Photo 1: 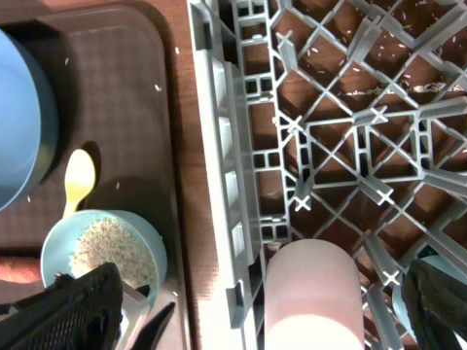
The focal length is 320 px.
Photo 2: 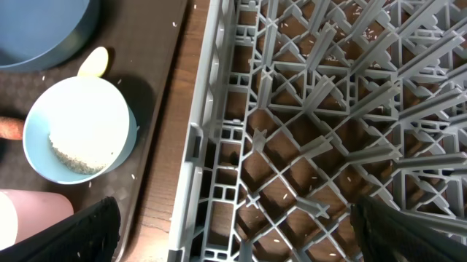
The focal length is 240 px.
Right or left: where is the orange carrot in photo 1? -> left
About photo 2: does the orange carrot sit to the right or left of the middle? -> left
